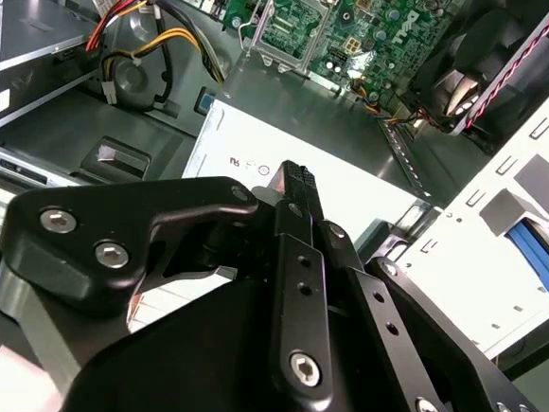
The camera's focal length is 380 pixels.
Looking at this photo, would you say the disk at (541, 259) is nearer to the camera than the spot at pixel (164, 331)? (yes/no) No.
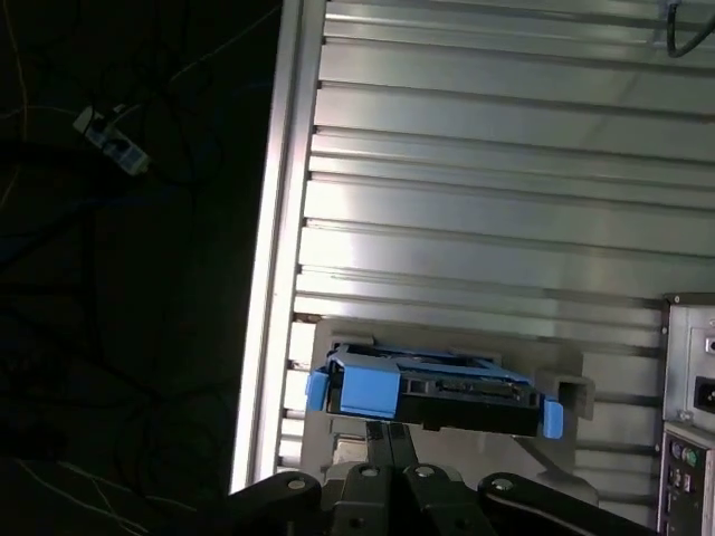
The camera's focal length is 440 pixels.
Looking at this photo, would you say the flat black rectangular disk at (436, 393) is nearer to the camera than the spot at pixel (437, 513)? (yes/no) No.
